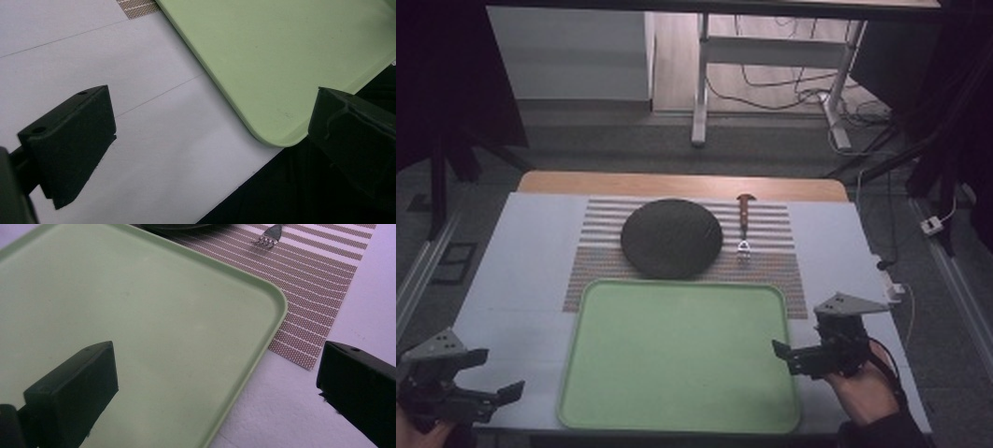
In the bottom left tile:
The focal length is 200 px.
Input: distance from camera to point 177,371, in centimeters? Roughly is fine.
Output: Maybe 19 cm.
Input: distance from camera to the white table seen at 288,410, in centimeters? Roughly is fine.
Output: Maybe 17 cm.
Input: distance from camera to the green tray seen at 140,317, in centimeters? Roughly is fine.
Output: Maybe 22 cm.
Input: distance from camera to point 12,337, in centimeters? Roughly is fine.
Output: Maybe 23 cm.
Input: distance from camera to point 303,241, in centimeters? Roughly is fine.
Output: Maybe 26 cm.
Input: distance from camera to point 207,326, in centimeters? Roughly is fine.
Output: Maybe 21 cm.
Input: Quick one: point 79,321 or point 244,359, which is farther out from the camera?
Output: Point 79,321 is deeper.
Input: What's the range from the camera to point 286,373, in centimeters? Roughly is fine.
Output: Its depth is about 18 cm.
